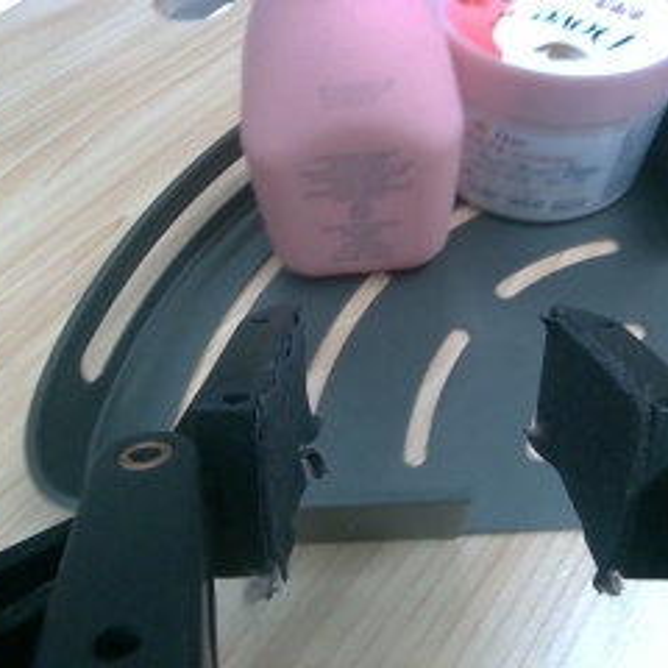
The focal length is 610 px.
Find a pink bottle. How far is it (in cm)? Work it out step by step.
Location: (352, 132)
Edge pixels: (243, 137), (460, 137)
Apparent size = 460 - 243 = 217 px
Real size ~ 6.7 cm
Depth = focal length * real size / apparent size = 610 * 6.7 / 217 = 18.8 cm
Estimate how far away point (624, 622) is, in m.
0.173
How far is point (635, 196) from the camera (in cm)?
25.6
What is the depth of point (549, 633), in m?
0.173
